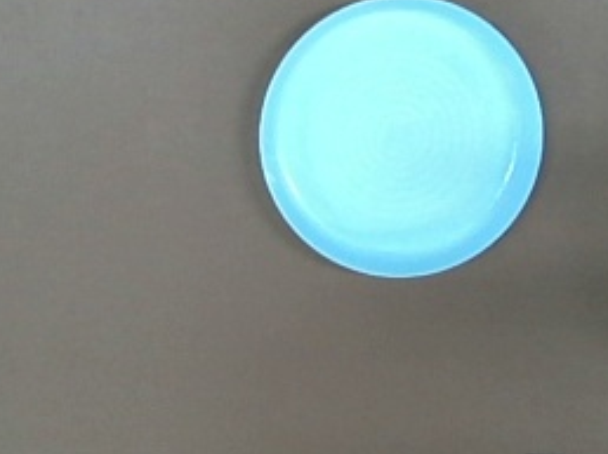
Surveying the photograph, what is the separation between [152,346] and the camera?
63.8 centimetres

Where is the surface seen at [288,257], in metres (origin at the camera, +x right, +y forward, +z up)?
(-0.010, 0.628, -0.020)

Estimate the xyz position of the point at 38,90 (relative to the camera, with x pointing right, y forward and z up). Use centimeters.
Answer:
(-17.7, 60.5, 9.2)

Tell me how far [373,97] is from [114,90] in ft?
0.567

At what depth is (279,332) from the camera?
2.091 ft

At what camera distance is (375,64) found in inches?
23.60

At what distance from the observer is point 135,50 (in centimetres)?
60.1

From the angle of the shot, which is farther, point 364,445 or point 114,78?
point 364,445

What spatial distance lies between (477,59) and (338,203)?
5.22 inches

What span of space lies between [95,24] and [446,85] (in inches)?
9.30

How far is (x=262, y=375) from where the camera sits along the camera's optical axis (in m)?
0.643

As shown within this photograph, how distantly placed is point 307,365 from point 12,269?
0.212m

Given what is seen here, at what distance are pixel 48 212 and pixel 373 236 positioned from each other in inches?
8.68

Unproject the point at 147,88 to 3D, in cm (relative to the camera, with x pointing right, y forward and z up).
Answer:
(-10.5, 60.6, 9.3)

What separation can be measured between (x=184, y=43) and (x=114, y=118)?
0.069 metres

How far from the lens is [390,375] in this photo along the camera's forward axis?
0.644m

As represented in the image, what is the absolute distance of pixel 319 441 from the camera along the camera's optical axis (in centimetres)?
65.2

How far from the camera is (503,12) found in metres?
0.601

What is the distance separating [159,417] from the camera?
64.7cm
